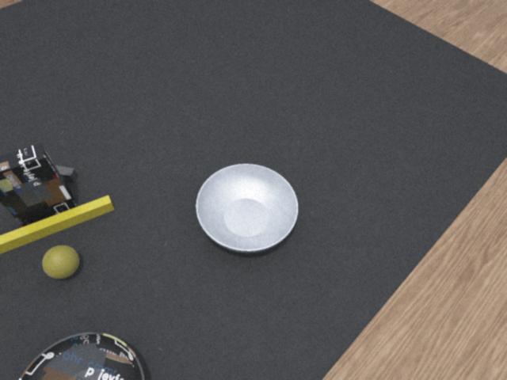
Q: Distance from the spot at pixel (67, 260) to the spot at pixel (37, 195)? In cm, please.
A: 9 cm
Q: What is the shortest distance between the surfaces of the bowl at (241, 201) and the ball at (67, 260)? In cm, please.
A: 15 cm
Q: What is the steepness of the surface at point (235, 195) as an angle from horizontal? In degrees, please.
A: 23 degrees
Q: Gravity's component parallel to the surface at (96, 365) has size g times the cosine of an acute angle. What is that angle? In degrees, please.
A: 60 degrees
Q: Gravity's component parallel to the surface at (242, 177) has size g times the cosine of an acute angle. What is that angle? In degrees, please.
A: 48 degrees
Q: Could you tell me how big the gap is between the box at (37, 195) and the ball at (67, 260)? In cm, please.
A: 6 cm
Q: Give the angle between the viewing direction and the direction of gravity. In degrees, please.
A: 34 degrees
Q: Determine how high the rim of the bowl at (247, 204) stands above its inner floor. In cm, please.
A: 3 cm
